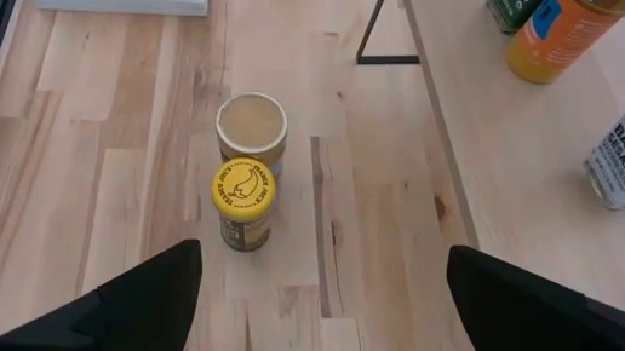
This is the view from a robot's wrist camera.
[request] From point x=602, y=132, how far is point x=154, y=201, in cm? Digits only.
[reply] 39.5
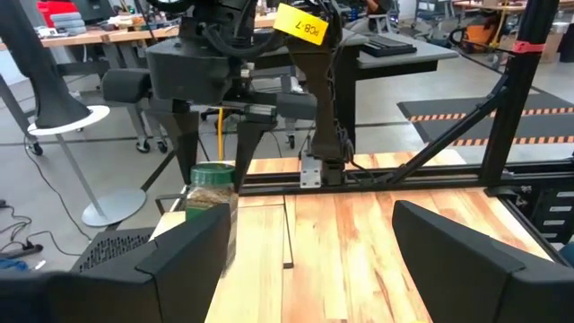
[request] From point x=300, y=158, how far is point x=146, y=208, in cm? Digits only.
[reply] 148.7
